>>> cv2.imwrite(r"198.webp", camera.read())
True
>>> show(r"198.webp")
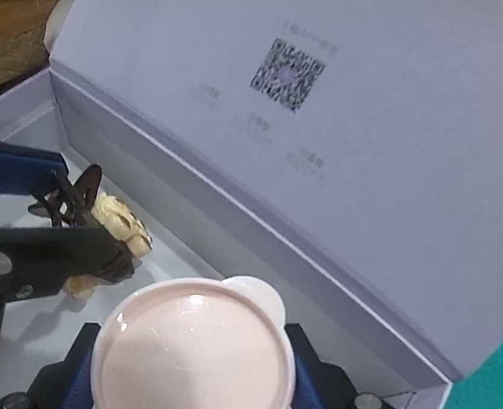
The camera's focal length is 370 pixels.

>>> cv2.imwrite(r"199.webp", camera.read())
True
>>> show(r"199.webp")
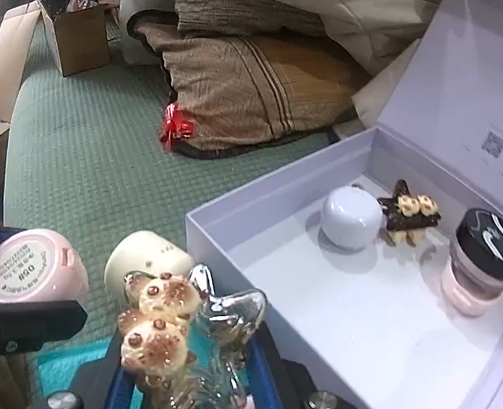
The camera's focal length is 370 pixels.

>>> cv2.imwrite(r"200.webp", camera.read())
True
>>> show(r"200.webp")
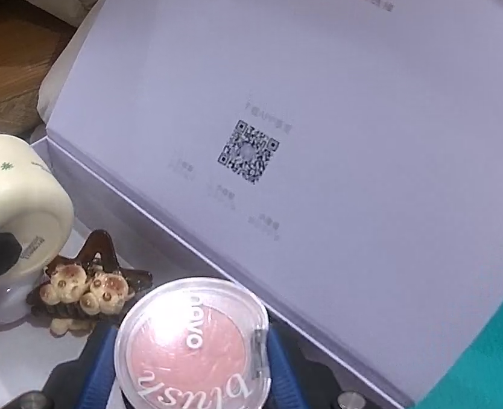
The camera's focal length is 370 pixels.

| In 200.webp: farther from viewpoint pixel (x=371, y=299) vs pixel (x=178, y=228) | pixel (x=178, y=228) |
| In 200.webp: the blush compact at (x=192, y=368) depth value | 0.108 m |
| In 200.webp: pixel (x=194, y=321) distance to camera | 0.119 m |
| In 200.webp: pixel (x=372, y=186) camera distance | 0.120 m |
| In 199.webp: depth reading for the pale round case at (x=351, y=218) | 0.277 m |
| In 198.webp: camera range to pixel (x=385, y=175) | 0.125 m |
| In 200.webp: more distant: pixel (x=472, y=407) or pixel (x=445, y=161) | pixel (x=472, y=407) |
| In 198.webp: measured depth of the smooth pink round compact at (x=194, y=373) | 0.099 m |
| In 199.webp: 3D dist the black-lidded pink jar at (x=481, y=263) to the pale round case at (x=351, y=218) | 0.109 m |
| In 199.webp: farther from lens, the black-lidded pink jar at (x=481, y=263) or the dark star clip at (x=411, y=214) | the dark star clip |
